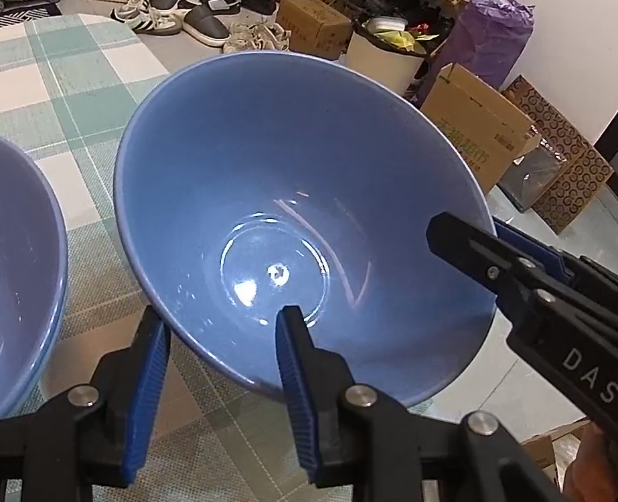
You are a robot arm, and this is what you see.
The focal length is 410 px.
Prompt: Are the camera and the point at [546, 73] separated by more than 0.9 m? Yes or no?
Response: yes

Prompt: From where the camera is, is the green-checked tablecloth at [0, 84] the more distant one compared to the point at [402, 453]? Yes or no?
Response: yes

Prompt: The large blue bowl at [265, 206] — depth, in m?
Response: roughly 0.226 m

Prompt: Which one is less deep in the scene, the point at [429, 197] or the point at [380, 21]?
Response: the point at [429, 197]

